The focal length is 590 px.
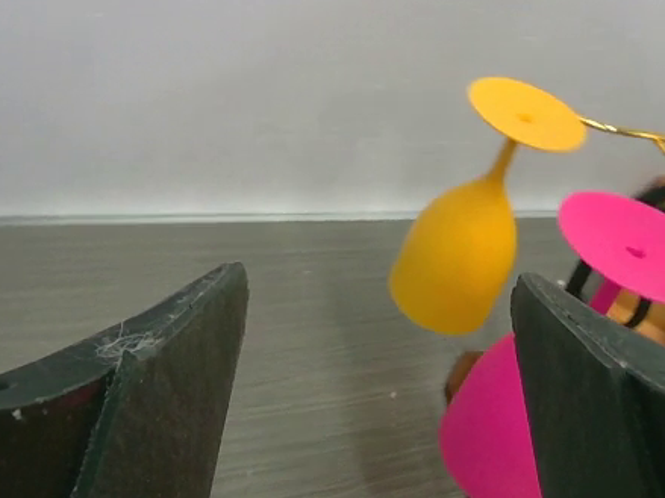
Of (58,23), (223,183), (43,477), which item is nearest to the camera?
(43,477)

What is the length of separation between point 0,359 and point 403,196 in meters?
0.412

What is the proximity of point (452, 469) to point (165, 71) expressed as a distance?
0.378 metres

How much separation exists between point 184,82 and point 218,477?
314mm

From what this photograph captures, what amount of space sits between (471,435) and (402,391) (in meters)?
0.180

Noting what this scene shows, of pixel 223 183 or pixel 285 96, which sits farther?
pixel 223 183

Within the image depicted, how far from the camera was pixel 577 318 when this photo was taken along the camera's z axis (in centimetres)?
10.5

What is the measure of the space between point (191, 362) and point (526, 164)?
64.1 centimetres

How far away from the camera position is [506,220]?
38.5 cm

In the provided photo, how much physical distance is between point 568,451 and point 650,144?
734mm

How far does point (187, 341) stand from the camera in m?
0.109

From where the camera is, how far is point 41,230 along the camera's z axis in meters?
0.538

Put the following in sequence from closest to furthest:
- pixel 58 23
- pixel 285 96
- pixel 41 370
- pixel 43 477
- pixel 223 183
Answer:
pixel 43 477 → pixel 41 370 → pixel 58 23 → pixel 285 96 → pixel 223 183

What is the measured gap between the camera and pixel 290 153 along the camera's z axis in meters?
0.591

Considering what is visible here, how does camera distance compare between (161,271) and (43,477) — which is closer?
(43,477)

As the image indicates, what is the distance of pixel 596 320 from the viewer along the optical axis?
0.105 metres

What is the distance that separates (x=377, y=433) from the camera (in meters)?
0.464

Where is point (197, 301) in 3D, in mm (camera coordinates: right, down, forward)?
(-26, 10, 119)

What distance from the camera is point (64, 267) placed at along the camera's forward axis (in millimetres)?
515

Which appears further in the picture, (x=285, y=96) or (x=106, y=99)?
(x=285, y=96)

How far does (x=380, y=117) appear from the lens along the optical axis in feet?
1.922

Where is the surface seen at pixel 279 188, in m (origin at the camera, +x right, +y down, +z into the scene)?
(-0.054, -0.063, 0.619)

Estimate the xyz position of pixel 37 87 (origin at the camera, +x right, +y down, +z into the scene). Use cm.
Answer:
(-23.3, -12.9, 48.3)
